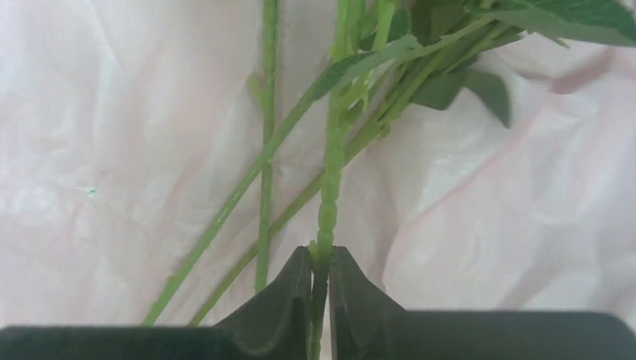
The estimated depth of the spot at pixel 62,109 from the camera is 0.204 m.
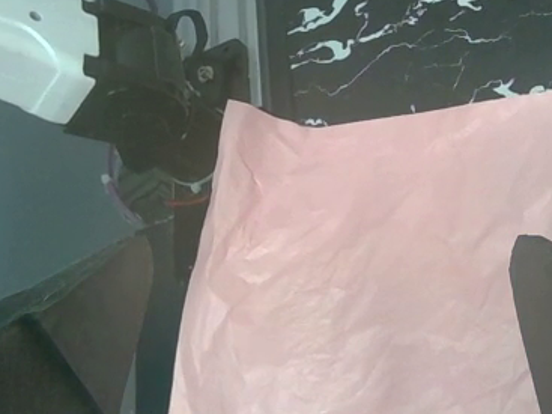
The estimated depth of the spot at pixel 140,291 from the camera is 0.146 m.
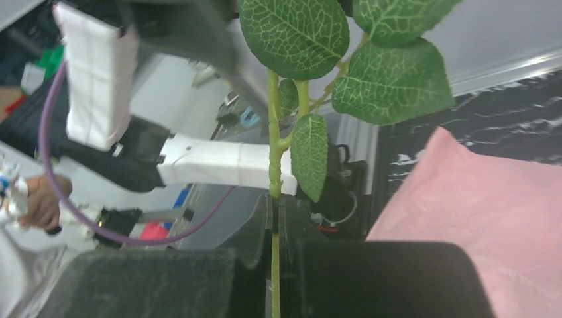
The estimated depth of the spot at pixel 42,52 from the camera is 2.155 m.
